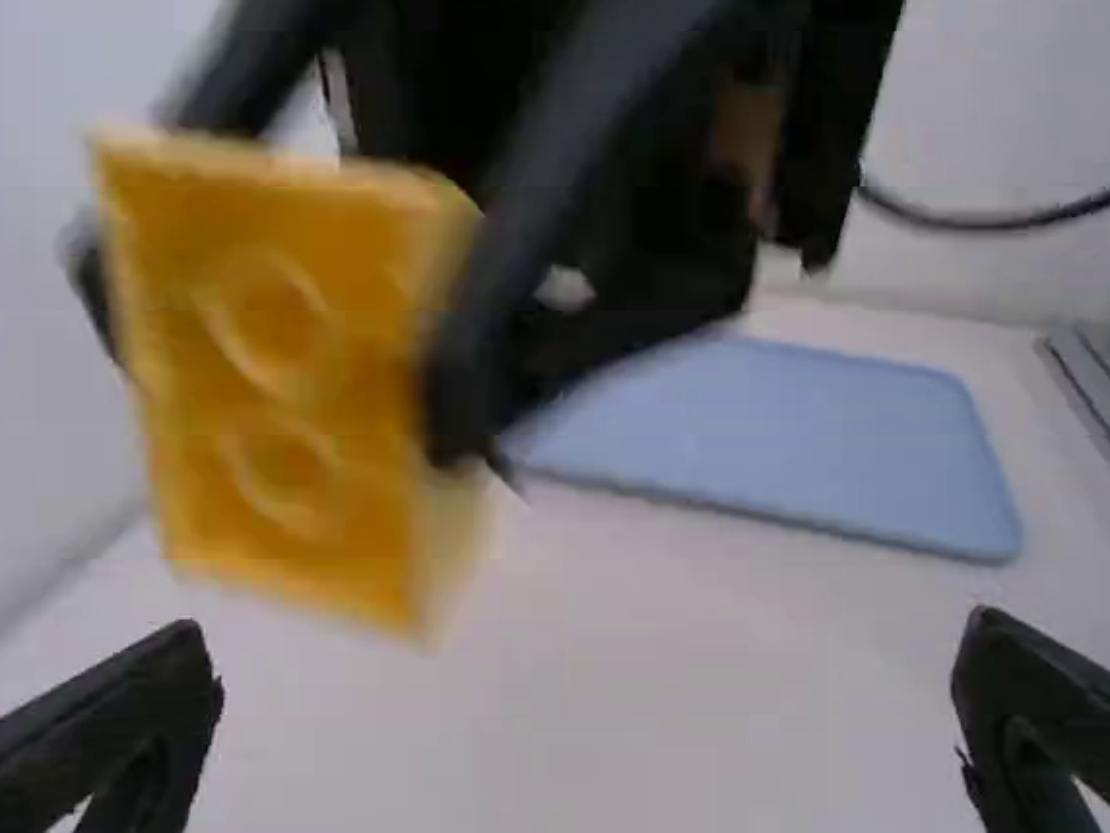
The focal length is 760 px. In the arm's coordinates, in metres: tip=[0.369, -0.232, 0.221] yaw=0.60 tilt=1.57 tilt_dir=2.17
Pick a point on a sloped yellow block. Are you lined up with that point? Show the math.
Sloped yellow block: pixel (280, 280)
Spot straight below the gripper: (583, 655)
Offset right in the image: about -0.026 m
Offset up in the image: about -0.009 m (measured parallel to the ground, though from here the point appears above the landing spot)
Image right, in the arm's axes = (cos(yaw), sin(yaw)) = (cos(0.60), sin(0.60)) = (0.825, 0.565)
Image up, in the arm's axes = (-sin(yaw), cos(yaw)) = (-0.565, 0.825)
Move = offset right * image right + offset up * image up = -0.026 * (0.825, 0.565) + (-0.009) * (-0.565, 0.825) = (-0.016, -0.022) m
Goal = tip + move = (0.369, -0.232) + (-0.016, -0.022) = (0.353, -0.254) m
Length of the move = sqrt((-0.016)^2 + (-0.022)^2) = 0.027 m
Lined up (within 0.02 m)? 0.027 >= 0.02, so no
